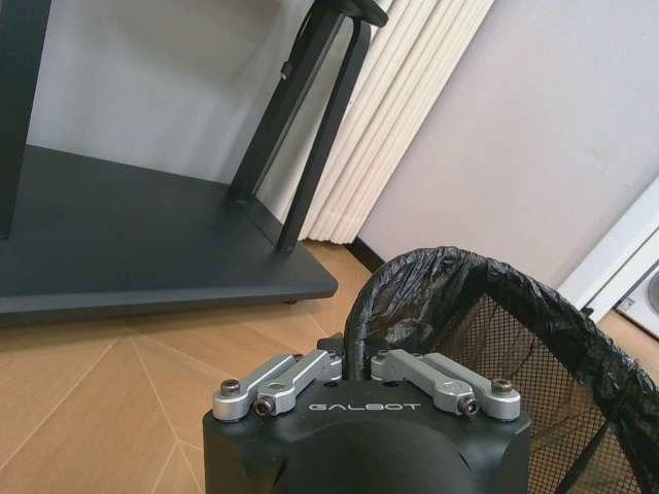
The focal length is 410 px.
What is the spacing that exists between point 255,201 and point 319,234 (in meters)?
0.239

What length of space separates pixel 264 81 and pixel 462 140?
56.9cm

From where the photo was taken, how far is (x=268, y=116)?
0.915 m

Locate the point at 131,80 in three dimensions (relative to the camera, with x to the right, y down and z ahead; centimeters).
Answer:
(-39.3, -34.0, 79.0)

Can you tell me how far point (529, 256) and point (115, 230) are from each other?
0.928 metres

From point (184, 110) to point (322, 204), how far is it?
1.429ft

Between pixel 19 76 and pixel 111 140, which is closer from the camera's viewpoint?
pixel 19 76

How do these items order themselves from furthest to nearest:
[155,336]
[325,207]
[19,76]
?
1. [325,207]
2. [155,336]
3. [19,76]

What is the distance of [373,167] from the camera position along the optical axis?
1.182m

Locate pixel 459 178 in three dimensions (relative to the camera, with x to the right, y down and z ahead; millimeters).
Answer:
(364, -212, 1145)

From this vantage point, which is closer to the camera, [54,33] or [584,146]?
[54,33]

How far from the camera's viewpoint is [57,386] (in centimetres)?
48.2

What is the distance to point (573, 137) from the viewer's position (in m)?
0.968

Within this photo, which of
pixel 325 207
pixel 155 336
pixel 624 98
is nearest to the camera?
pixel 155 336

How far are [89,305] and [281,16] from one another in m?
0.735

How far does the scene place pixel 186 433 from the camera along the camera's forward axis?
51.6 centimetres

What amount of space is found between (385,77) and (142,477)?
37.37 inches

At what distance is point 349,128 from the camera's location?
1.033 meters

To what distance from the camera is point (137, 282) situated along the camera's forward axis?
576 mm

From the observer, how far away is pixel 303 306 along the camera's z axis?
93.6 centimetres

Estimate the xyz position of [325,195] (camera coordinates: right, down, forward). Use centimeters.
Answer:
(-1.5, -16.3, 113.8)

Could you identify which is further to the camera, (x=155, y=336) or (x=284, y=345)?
(x=284, y=345)

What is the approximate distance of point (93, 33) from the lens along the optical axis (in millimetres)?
708
